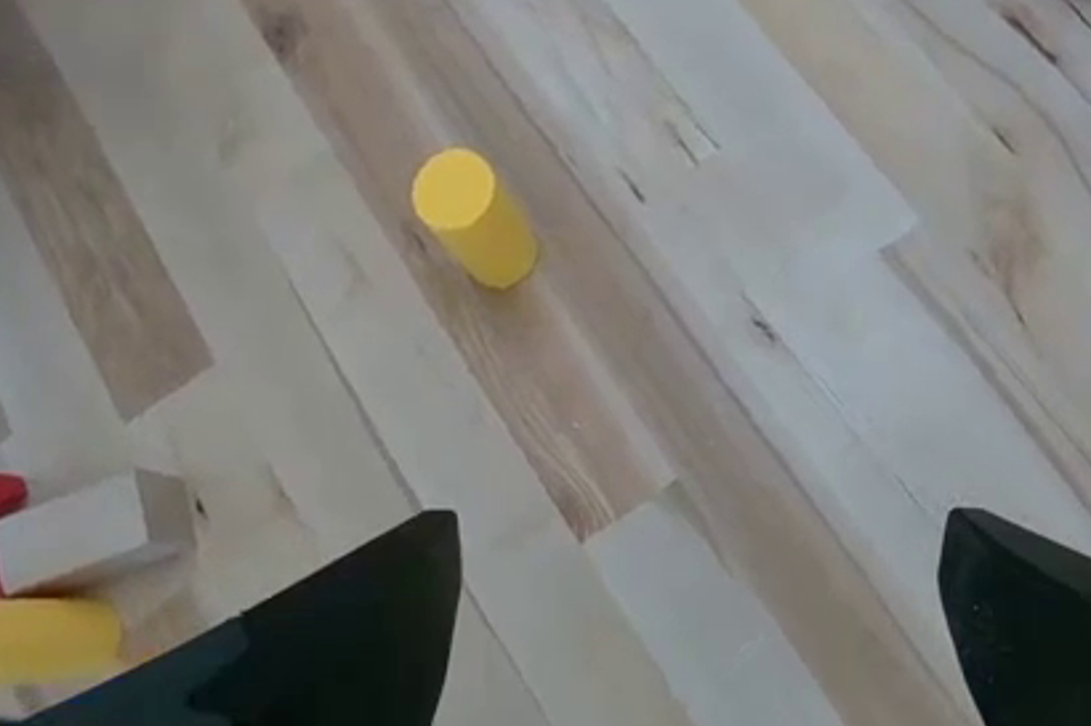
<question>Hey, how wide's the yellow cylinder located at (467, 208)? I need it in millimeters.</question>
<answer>about 27 mm</answer>
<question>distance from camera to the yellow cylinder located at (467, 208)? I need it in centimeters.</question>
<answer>about 28.7 cm</answer>
